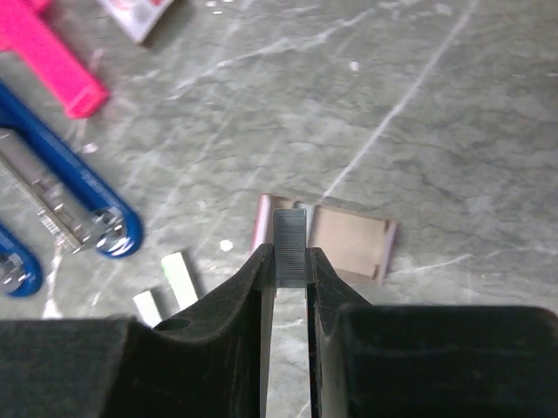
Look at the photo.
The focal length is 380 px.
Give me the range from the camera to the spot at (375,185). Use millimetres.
Around 213 mm.
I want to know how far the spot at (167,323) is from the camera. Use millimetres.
78 mm or so.
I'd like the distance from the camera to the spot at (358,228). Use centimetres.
Estimated at 21.7 cm.
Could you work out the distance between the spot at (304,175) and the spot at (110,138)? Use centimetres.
Best guess: 13.1 cm.
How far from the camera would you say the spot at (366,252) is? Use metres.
Estimated at 0.217 m.
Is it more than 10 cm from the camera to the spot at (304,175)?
Yes
